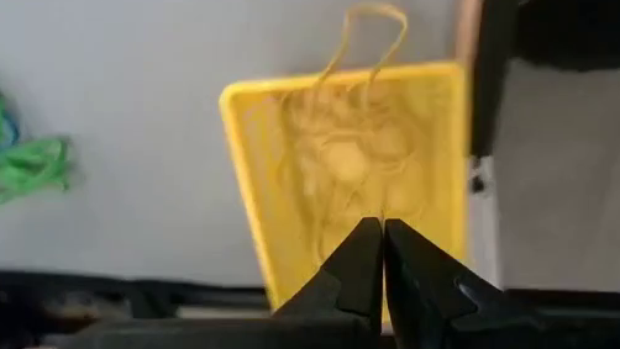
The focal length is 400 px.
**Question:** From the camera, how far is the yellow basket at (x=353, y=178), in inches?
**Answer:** 10.2 in

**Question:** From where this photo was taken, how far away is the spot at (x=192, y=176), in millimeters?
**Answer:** 277 mm

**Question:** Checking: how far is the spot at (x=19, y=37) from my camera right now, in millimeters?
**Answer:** 248 mm

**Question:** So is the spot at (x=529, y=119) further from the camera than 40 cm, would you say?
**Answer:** no

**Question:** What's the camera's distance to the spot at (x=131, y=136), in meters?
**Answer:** 0.268 m

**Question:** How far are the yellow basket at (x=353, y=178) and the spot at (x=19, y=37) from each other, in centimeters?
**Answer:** 21.7 cm

